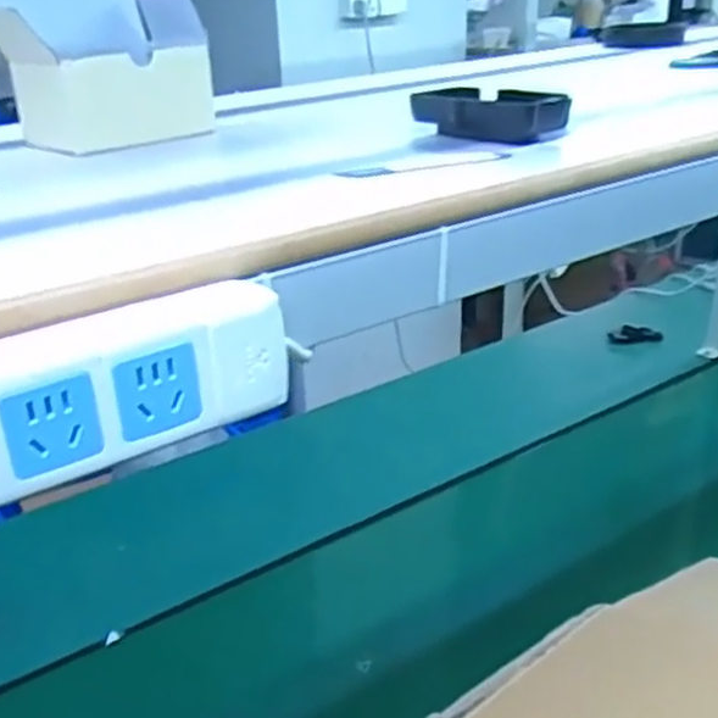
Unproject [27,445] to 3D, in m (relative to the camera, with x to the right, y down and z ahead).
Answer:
(-0.118, 0.031, 0.287)

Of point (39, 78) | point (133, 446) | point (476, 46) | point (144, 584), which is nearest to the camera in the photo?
point (133, 446)

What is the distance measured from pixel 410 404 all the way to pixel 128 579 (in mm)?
783

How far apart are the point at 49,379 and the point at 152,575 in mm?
1290

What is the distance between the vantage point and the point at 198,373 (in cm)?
32.4

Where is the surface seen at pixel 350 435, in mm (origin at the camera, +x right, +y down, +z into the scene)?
(-21, 174, 1869)

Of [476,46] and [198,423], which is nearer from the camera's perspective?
[198,423]

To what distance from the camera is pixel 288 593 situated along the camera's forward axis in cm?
142.9

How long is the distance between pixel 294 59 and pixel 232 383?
2.034m

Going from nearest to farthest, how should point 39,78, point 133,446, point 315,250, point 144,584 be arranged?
point 133,446 < point 315,250 < point 39,78 < point 144,584

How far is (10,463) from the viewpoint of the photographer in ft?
0.934

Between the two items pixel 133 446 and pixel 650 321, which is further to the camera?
pixel 650 321

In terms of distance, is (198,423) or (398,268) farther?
(398,268)

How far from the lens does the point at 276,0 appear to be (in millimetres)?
2152

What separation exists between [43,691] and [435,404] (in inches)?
44.55

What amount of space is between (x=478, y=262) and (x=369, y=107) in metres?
0.328

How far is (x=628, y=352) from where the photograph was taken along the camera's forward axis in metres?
1.766

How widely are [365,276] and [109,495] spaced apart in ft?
3.792

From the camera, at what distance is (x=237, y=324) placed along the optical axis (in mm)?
329

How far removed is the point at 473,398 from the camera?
1.947m

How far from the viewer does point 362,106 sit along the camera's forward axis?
73.0 centimetres

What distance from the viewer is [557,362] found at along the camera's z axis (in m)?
1.870

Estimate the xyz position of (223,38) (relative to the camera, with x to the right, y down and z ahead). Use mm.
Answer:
(-365, -856, 2252)
